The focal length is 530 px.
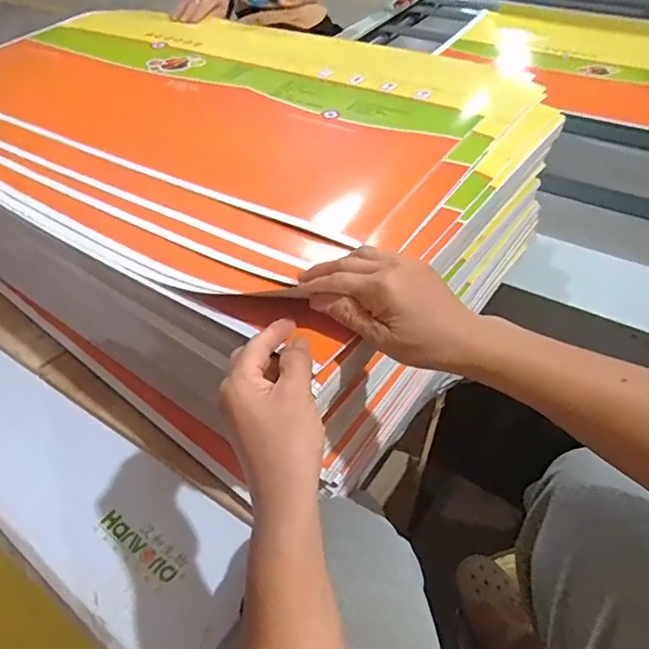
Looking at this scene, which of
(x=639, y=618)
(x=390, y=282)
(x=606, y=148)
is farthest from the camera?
(x=606, y=148)

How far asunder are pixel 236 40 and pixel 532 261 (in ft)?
1.96

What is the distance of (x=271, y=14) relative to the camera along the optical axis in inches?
55.96

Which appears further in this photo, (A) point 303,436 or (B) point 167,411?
(B) point 167,411

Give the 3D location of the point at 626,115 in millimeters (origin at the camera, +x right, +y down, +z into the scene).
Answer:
(694, -484, 1251)

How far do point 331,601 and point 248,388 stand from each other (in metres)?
0.14

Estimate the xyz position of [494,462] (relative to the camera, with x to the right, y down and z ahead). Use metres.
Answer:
(0.390, 0.316, 1.254)

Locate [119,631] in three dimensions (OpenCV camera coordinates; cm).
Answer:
(-17.3, 25.8, 44.7)

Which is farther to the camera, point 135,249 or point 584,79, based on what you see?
point 584,79

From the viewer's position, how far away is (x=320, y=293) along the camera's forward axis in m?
0.39

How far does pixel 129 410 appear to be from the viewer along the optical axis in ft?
1.91

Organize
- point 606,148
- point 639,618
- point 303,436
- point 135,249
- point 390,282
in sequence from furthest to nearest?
point 606,148 → point 135,249 → point 639,618 → point 390,282 → point 303,436

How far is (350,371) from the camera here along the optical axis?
49.0 cm

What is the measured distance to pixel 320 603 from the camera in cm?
32.0

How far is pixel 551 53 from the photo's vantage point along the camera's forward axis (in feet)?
4.24

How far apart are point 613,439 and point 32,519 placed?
509 mm

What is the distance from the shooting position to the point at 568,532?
0.47 m

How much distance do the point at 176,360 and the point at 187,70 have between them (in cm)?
50.8

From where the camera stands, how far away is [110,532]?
0.50 m

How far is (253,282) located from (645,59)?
56.53 inches

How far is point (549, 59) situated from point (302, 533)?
54.47 inches

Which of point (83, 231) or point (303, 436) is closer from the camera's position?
point (303, 436)

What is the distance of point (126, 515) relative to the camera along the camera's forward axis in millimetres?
517
